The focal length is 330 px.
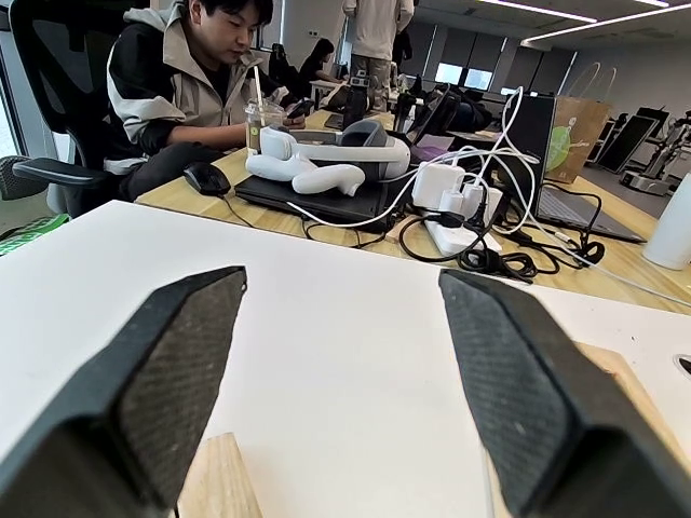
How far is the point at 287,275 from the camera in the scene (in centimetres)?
37.6

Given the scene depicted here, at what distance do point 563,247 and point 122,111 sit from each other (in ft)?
3.408

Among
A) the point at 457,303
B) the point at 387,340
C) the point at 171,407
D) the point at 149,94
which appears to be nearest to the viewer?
the point at 171,407

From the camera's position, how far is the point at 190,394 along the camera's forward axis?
0.227 ft

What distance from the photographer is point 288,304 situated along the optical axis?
0.333m

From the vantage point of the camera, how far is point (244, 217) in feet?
1.648

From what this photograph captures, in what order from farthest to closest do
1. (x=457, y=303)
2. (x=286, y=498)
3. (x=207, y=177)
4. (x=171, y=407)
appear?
(x=207, y=177), (x=286, y=498), (x=457, y=303), (x=171, y=407)

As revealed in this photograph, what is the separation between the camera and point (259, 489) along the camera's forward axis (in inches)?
7.31

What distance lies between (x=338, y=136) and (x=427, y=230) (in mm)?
327

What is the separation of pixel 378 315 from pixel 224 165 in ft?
1.767

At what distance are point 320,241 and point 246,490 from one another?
1.142 ft

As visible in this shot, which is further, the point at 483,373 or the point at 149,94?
the point at 149,94

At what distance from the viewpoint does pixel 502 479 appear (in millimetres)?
63

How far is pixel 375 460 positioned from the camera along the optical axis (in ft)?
0.681

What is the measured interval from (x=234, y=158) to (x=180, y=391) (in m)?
0.792

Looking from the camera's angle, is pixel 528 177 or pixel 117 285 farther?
pixel 528 177

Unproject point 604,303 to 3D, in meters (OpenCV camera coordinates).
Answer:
(0.351, 0.048, 0.442)

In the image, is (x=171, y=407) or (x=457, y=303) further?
(x=457, y=303)

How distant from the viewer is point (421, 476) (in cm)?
20.4

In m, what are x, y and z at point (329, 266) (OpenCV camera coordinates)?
(-0.017, -0.003, 0.410)

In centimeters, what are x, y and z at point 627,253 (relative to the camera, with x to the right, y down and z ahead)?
(56.5, -2.9, 65.0)

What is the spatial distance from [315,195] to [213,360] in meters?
0.502

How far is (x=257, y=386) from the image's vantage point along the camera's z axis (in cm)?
24.2
